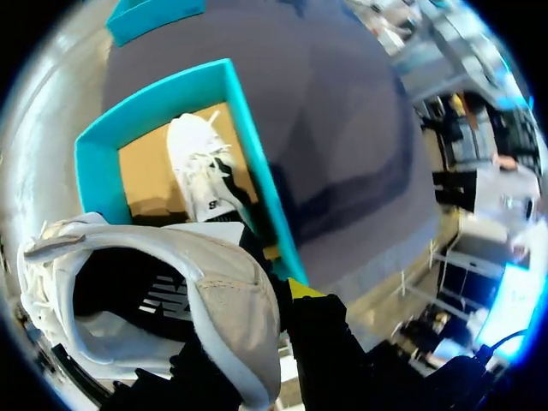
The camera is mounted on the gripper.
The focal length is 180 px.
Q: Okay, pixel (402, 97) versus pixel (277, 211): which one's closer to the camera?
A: Pixel (277, 211)
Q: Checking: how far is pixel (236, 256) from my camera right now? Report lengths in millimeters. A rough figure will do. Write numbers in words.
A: Eighty-three millimetres
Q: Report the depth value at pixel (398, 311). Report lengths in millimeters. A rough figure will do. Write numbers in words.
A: One thousand six hundred two millimetres
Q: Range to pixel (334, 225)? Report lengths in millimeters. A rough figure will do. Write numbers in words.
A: Four hundred six millimetres
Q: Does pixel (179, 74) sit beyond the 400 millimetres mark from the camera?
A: No
